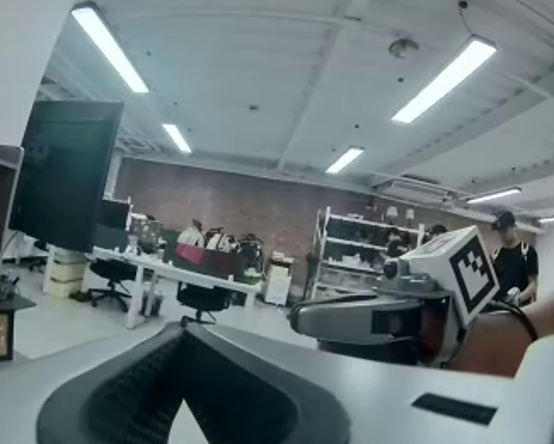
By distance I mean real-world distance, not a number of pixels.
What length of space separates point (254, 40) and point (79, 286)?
11.450 ft

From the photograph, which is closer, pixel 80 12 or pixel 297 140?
pixel 80 12

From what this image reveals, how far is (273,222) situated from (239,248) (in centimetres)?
228.7

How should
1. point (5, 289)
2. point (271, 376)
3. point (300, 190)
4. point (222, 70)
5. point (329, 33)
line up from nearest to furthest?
point (271, 376), point (5, 289), point (329, 33), point (222, 70), point (300, 190)

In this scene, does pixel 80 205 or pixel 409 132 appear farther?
pixel 409 132

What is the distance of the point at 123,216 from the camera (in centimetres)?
237.8

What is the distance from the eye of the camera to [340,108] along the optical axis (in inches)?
124.88

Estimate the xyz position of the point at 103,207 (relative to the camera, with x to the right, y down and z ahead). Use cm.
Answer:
(-184.4, -13.0, 232.6)

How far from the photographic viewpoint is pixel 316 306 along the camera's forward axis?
0.722 feet

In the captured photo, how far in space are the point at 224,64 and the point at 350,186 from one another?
346.5cm

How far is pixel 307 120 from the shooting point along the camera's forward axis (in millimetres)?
3169

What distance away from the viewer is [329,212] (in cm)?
497.3

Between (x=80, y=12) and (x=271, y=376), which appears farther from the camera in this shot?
(x=80, y=12)

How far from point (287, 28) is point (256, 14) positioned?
41.3 centimetres

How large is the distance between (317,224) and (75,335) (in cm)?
418.0

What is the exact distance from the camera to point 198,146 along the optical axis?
13.508 feet

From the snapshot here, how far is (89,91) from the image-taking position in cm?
249.7

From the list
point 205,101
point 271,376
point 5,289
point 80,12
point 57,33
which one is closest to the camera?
point 271,376

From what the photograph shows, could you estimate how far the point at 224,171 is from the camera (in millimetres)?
4571

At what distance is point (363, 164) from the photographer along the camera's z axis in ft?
16.400

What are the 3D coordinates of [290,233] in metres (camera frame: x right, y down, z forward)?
(0.250, 0.202, 4.870)

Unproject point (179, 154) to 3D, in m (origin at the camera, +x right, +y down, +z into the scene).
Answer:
(-1.721, -1.242, 4.356)

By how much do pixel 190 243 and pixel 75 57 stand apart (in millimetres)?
2571
